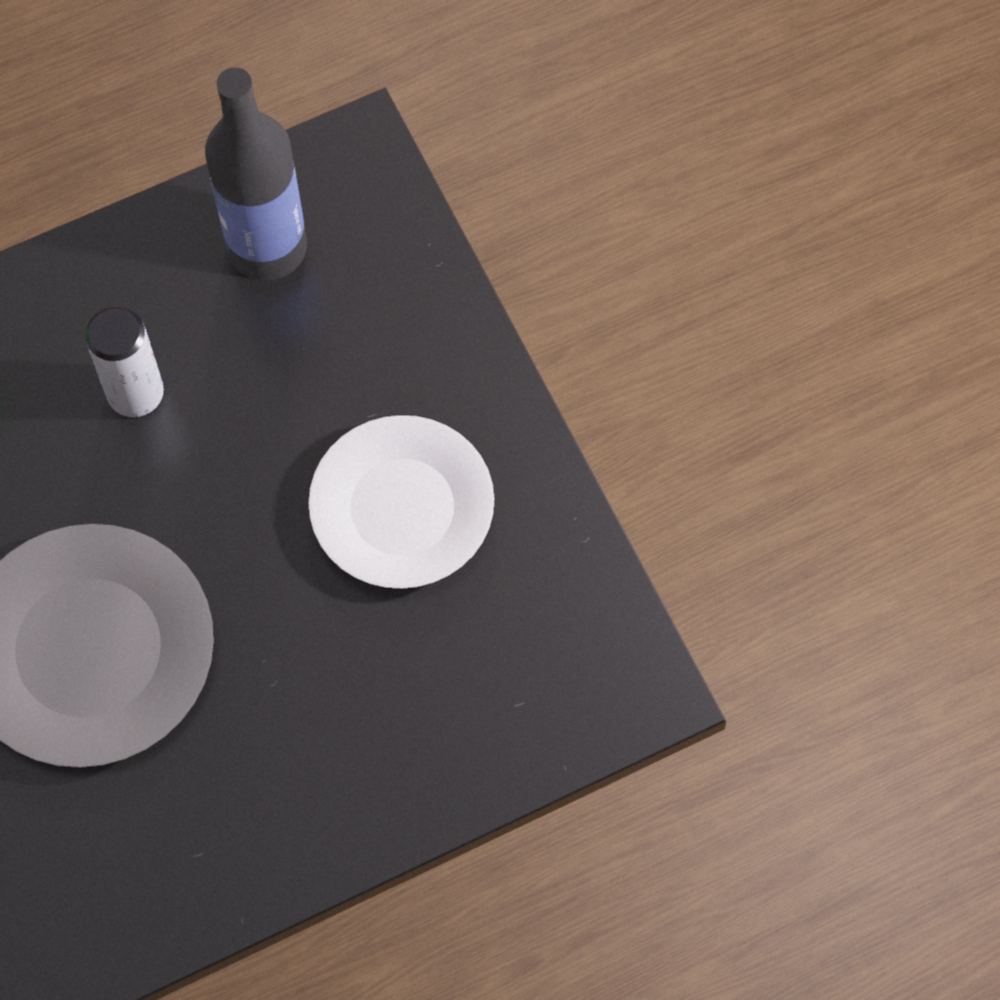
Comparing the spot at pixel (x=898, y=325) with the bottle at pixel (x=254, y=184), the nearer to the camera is the bottle at pixel (x=254, y=184).
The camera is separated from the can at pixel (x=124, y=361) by 232cm.
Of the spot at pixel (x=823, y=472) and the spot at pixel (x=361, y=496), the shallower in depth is the spot at pixel (x=361, y=496).
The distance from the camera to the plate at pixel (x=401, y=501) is 240cm.
